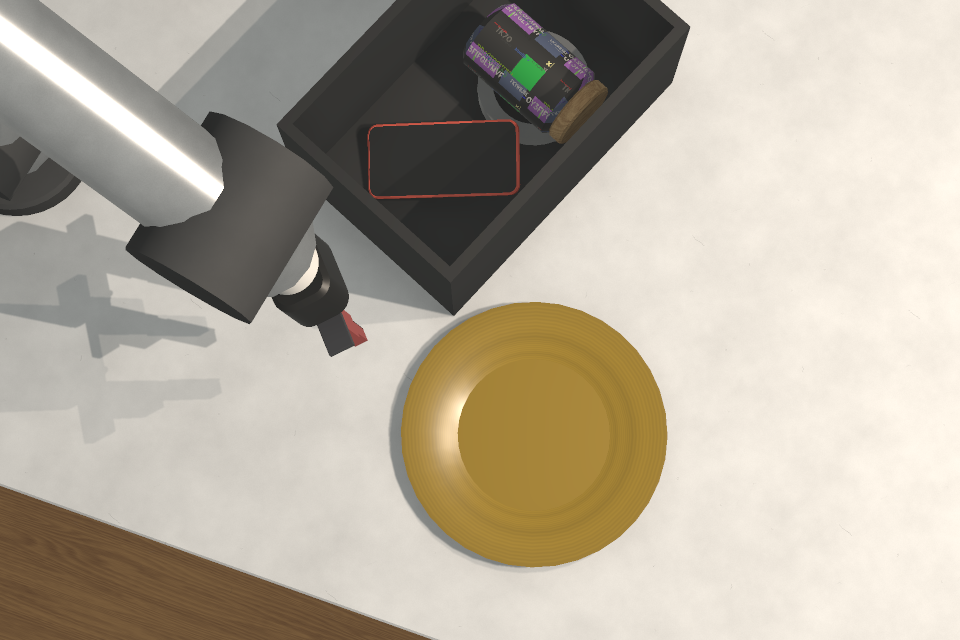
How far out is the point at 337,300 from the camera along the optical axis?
1542mm

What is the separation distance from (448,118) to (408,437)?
301 millimetres

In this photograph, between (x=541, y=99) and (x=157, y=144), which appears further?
(x=541, y=99)

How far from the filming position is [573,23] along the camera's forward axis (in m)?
1.861

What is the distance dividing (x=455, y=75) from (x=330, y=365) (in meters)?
0.295

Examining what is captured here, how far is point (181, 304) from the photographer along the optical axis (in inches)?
71.71

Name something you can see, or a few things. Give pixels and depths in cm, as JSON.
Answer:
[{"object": "jar", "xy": [533, 72], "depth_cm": 175.4}]

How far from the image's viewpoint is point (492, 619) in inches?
69.84

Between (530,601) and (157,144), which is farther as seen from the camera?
(530,601)

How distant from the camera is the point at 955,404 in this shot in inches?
71.03

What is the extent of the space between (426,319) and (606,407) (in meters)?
0.183

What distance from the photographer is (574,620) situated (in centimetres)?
177.4

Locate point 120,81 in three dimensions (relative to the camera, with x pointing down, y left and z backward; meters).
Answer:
(-0.159, 0.239, -1.321)

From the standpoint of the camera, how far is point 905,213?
183.3 cm

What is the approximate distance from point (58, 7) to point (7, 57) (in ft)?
2.022

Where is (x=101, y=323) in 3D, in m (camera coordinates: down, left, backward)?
(0.003, 0.346, -1.819)

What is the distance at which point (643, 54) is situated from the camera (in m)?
1.814

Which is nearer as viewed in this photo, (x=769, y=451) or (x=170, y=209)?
(x=170, y=209)
